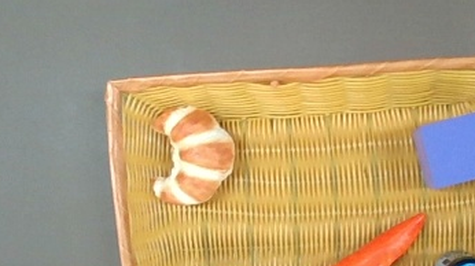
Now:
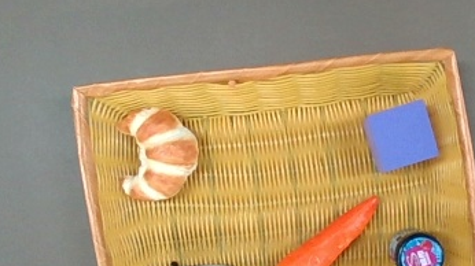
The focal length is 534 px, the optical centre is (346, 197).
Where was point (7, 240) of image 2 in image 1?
[32, 237]
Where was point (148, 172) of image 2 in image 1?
[181, 174]
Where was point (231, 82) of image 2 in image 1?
[273, 83]
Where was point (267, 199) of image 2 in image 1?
[304, 210]
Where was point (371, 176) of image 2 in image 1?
[418, 191]
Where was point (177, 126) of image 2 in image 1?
[214, 127]
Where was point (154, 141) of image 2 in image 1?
[189, 142]
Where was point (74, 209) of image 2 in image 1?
[102, 208]
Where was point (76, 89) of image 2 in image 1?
[110, 83]
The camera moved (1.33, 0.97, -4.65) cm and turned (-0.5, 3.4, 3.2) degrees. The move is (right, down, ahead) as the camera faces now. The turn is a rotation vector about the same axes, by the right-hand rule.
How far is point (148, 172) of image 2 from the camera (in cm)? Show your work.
Same point in image 1: (181, 174)
Lens distortion: small
Corrected for the turn = (181, 174) rotated by (0.5, -3.4, -3.2) degrees = (144, 179)
Shift in y = 179 - 172 = 7 px, too small to triangulate
Depth ≈ 56.0 cm
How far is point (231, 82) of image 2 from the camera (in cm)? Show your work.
Same point in image 1: (273, 83)
Lens distortion: small
Corrected for the turn = (273, 83) rotated by (0.5, -3.4, -3.2) degrees = (234, 82)
Shift in x = 234 - 231 = 3 px, too small to triangulate
Depth ≈ 54.9 cm
